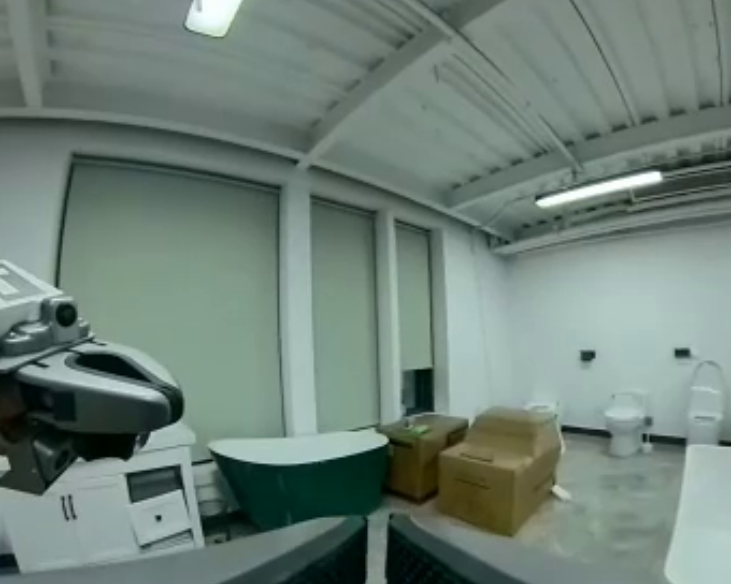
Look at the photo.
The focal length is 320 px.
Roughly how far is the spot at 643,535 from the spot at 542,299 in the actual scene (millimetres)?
3201 millimetres
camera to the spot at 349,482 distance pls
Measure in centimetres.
185.3 centimetres
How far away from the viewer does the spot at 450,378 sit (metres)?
3.510 metres
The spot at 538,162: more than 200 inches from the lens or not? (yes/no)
no
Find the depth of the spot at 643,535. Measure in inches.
47.9 inches
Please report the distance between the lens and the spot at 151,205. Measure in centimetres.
210.0 centimetres
